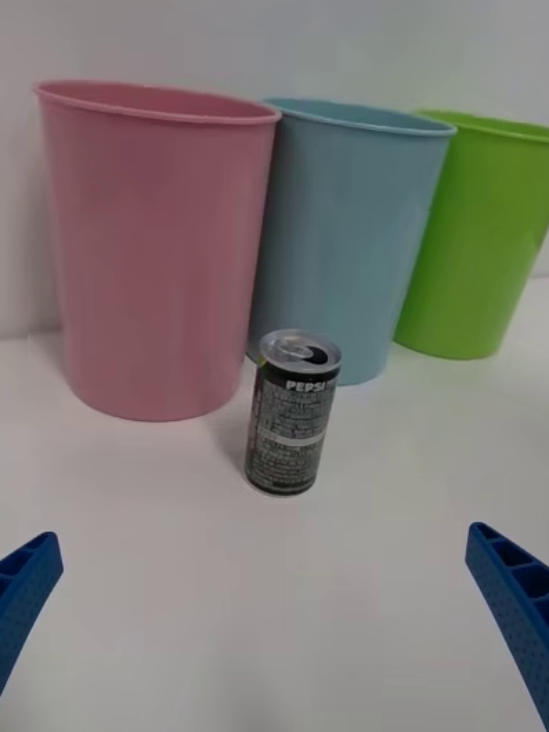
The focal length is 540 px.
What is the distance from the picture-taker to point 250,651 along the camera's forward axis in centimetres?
26.4

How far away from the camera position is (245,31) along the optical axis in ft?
1.552

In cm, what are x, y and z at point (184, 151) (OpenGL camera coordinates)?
(-5.4, 12.8, -32.8)

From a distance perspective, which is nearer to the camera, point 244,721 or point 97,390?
point 244,721

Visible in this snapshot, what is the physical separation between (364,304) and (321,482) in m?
0.165

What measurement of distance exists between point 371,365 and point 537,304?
378 millimetres

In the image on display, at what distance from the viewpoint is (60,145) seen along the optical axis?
34.0cm

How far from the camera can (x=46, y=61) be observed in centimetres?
42.0

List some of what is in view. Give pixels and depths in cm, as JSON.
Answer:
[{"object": "can", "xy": [295, 412], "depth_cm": 33.4}, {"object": "pink bin", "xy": [154, 242], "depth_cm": 35.6}, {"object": "light blue bin", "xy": [339, 231], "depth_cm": 43.1}]

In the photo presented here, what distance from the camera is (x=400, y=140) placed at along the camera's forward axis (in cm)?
39.6

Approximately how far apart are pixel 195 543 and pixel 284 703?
0.354 feet

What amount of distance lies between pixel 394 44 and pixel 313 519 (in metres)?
0.464

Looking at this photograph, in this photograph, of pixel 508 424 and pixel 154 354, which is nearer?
pixel 154 354

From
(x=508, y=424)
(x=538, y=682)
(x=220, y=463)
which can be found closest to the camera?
(x=538, y=682)

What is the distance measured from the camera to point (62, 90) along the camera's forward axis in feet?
1.289

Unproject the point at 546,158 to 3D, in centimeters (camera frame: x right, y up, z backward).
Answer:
(23.7, 18.1, -48.0)

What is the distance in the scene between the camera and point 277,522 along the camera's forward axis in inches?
13.63

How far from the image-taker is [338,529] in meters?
0.346
